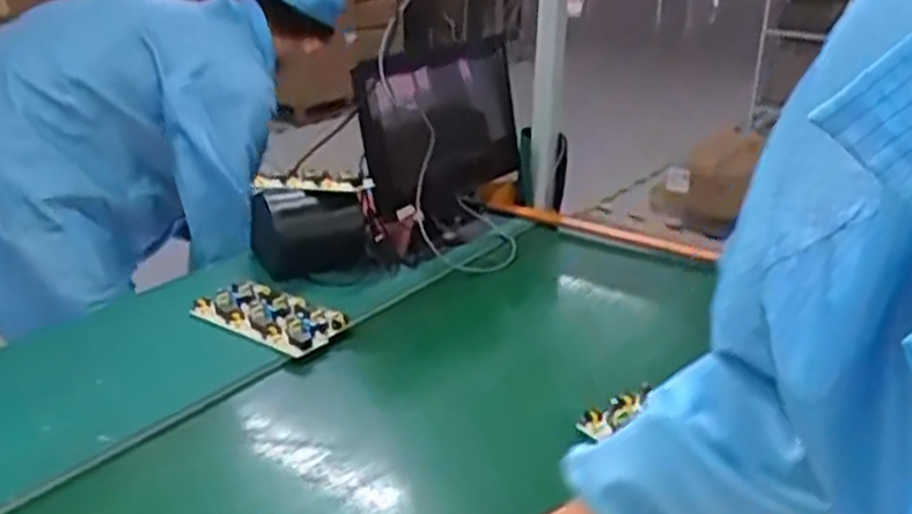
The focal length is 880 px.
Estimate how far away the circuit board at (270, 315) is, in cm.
135.6
